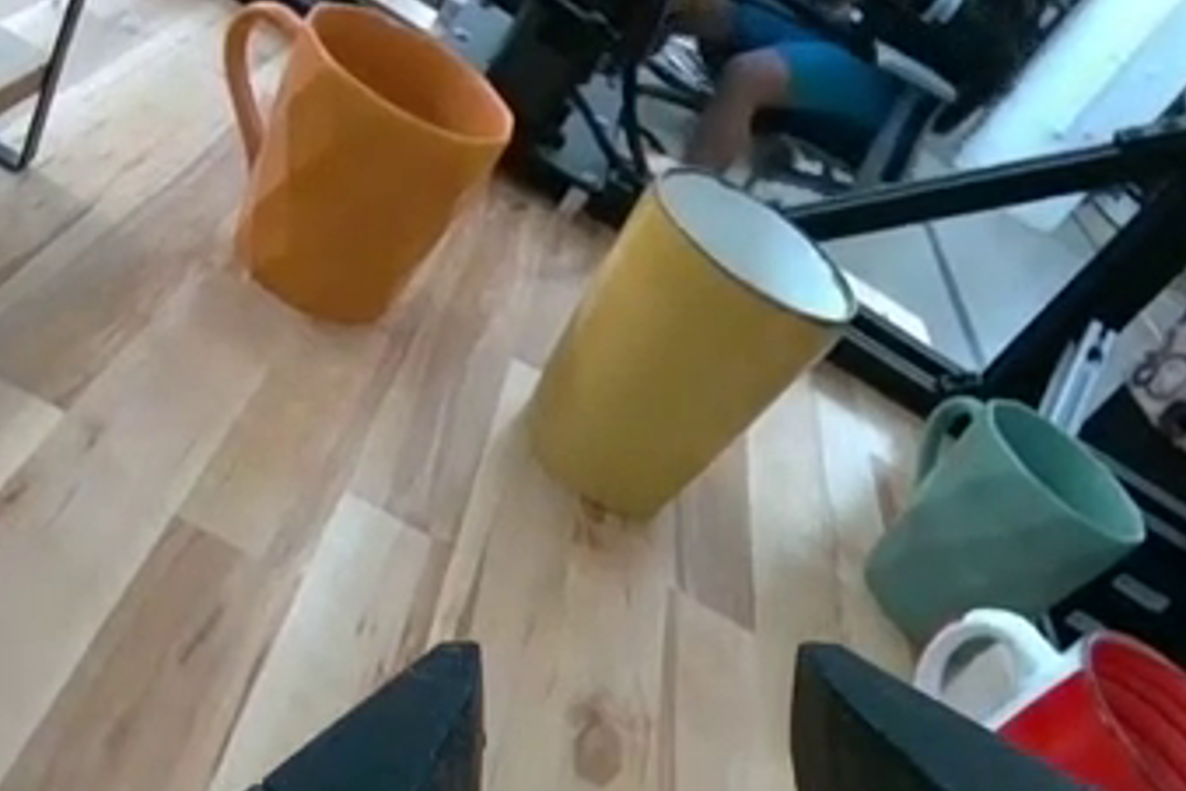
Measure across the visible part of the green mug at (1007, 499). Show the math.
Real size ≈ 12.1 cm
Opposite edges: (879, 596), (1081, 445)
Size in the image = √((1081 − 879)² + (596 − 445)²) = 252 px
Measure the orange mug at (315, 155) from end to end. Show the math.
Real size ≈ 11.7 cm
Opposite edges: (238, 257), (412, 29)
Size in the image = √((412 − 238)² + (257 − 29)²) = 287 px
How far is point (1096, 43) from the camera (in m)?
4.208
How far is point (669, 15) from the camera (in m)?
0.643
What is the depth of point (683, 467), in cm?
46.3
